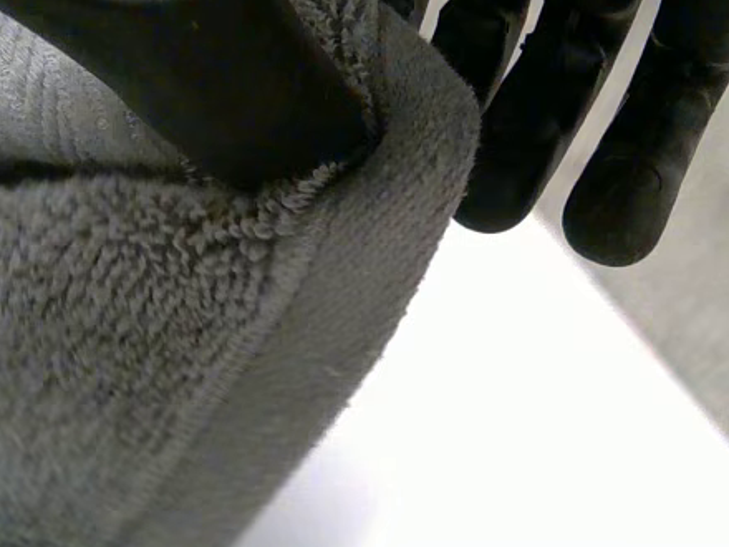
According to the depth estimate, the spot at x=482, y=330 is 53.0 centimetres from the camera.
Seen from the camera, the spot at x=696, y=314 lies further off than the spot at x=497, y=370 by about 10.6 centimetres.
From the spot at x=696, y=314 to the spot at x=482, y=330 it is 24.5 centimetres.
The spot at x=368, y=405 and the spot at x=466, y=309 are 14.2 centimetres apart.
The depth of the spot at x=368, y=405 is 43.2 centimetres.
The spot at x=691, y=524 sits 52.0 centimetres from the camera.
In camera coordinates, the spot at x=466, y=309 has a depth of 53.4 centimetres.
